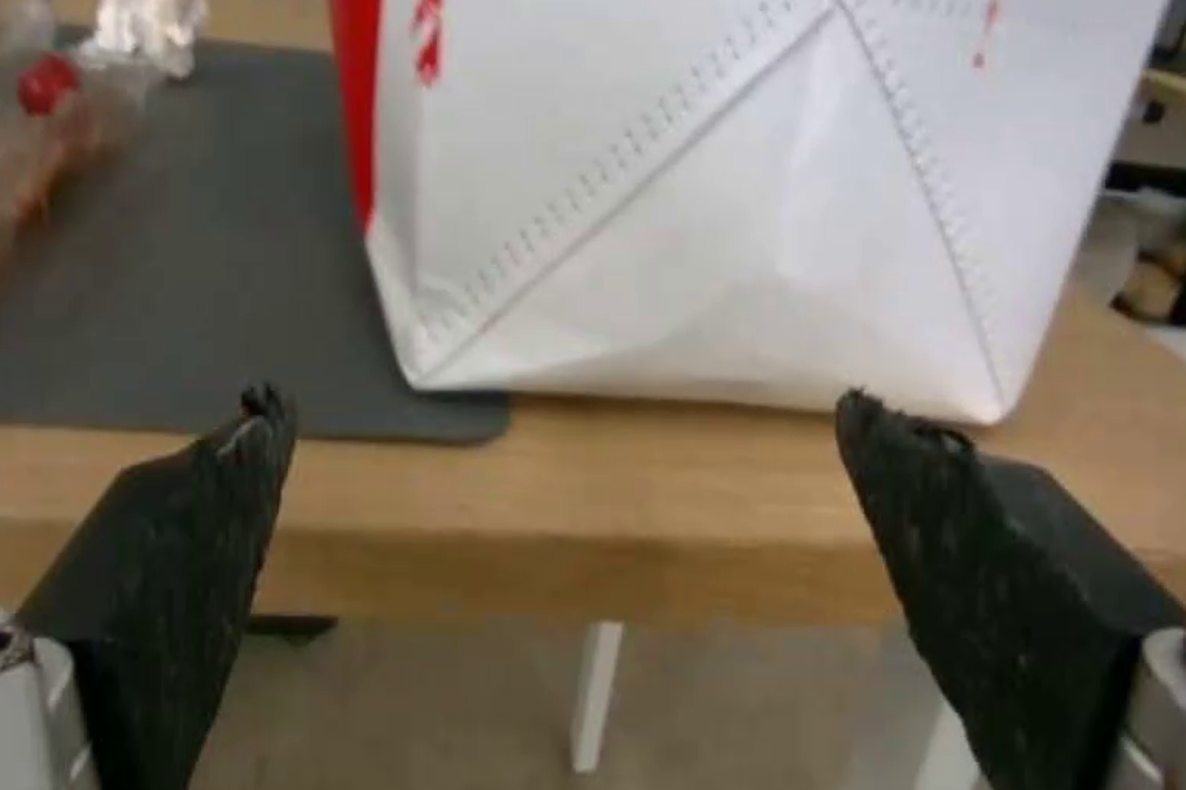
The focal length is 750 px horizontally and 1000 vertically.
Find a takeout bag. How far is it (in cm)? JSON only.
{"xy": [760, 133], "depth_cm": 19.8}
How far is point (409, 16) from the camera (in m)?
0.198
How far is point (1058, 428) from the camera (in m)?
0.262
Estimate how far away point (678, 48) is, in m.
0.191
